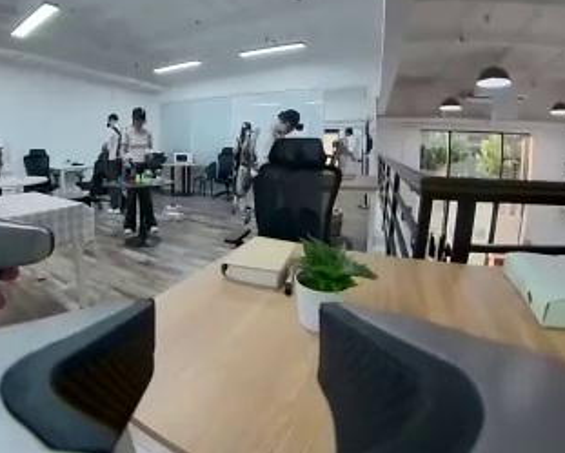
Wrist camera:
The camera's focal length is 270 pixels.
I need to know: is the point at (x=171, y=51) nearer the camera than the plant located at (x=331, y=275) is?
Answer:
no
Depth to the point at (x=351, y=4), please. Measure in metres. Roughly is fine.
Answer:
approximately 3.6 meters
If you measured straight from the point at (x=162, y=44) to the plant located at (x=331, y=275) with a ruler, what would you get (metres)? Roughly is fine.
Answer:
approximately 6.3 meters
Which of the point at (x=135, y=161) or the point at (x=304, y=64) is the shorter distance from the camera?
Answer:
the point at (x=135, y=161)
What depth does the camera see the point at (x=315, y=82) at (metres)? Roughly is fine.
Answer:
approximately 5.0 meters
